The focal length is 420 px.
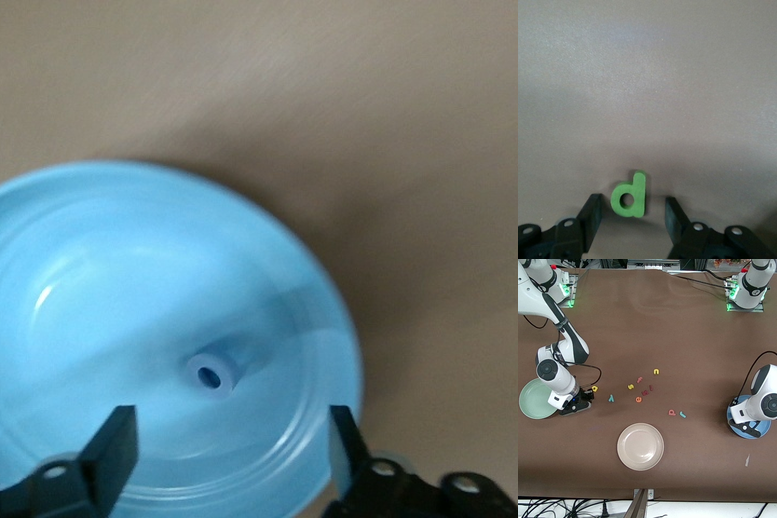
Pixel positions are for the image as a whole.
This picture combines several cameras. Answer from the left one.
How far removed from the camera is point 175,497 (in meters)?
0.214

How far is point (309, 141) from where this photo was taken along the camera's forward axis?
0.566ft

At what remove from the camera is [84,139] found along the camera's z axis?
0.174 m

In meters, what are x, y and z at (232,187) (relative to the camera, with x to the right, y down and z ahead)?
(-0.011, -0.030, 0.178)

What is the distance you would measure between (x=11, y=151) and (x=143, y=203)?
0.210 ft

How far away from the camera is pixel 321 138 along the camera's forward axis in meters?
0.172

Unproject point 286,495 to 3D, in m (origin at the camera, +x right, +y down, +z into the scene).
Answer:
(0.013, 0.116, 0.202)

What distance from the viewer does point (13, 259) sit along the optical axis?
0.178 meters

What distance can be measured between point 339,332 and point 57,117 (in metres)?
0.147

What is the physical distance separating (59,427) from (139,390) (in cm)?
4.7

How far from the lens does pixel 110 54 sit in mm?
164

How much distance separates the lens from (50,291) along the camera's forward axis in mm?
185

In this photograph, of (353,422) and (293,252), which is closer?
(353,422)

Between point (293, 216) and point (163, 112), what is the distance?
0.069m

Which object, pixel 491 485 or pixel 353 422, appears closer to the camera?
pixel 491 485

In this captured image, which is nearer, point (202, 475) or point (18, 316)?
point (18, 316)

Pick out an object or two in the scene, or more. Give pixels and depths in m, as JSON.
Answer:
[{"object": "blue plate", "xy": [6, 270], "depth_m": 0.180}]

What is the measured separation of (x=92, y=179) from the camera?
158 millimetres
